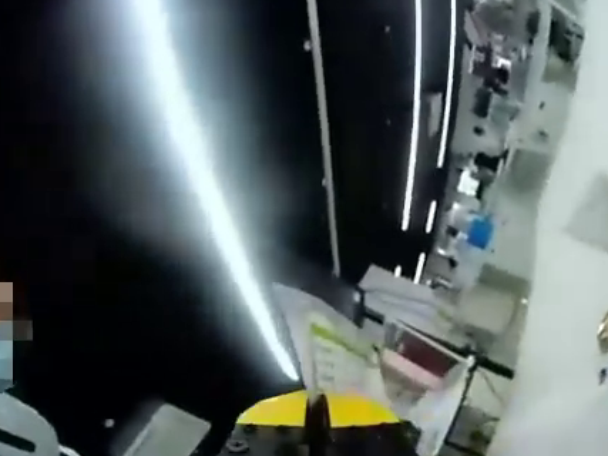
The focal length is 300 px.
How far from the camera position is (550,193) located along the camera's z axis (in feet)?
2.705

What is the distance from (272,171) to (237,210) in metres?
0.515

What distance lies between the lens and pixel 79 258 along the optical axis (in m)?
1.666

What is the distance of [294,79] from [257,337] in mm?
2690

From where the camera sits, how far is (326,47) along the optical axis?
9.638 feet

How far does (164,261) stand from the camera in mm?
2184

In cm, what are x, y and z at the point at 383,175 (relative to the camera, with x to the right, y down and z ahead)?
(123.6, -83.2, 458.7)

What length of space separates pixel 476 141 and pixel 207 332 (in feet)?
15.742

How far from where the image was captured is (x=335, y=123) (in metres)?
3.476

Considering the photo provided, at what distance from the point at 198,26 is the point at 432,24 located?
3717 mm

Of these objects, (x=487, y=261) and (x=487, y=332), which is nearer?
(x=487, y=261)

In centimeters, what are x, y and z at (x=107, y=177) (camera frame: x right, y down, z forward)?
(-132.1, -37.6, 171.2)

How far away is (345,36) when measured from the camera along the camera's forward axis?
9.905 feet

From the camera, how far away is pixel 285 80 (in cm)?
259.2

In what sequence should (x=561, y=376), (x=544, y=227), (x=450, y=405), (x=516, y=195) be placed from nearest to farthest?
1. (x=561, y=376)
2. (x=450, y=405)
3. (x=544, y=227)
4. (x=516, y=195)

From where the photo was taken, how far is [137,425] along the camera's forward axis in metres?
2.102

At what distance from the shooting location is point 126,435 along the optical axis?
199.4cm

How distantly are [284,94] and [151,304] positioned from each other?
2167mm

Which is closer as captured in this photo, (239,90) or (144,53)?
(144,53)

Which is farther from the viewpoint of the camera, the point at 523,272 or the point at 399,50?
the point at 399,50

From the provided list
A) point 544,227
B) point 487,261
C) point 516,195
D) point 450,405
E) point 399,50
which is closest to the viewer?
point 450,405

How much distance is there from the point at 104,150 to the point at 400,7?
399.7cm

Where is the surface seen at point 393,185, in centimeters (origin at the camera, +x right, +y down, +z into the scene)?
(148.0, -72.1, 485.7)
